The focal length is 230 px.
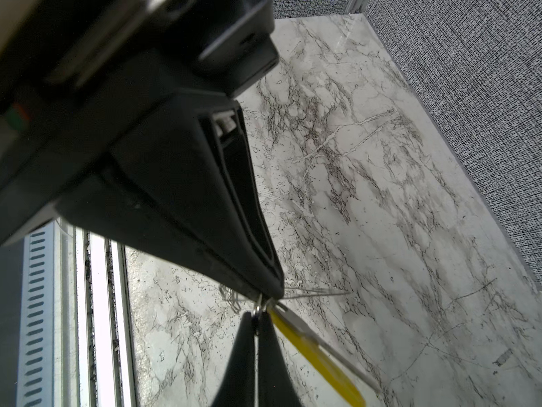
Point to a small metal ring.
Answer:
(258, 307)

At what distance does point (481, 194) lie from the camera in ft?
1.782

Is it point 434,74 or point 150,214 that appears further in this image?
point 434,74

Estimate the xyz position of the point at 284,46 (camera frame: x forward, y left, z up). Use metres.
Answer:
(0.575, -0.032, 0.377)

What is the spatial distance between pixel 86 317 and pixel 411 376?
0.488m

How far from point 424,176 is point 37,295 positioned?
28.22 inches

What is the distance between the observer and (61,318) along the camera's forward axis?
30.6 cm

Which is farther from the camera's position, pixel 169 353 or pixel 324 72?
pixel 324 72

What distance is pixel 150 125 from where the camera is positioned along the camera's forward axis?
48 millimetres

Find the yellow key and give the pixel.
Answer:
(315, 360)

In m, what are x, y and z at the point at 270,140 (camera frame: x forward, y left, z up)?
(0.469, 0.004, 0.122)

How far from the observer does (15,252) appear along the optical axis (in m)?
0.320

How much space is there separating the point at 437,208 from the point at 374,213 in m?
0.143

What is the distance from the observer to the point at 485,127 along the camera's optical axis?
1.692 feet

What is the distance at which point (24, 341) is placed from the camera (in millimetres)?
290

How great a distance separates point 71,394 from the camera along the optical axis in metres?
0.284

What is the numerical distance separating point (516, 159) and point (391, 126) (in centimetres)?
23.6

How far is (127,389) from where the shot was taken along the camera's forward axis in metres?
0.297

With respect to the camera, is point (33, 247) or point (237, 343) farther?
point (33, 247)
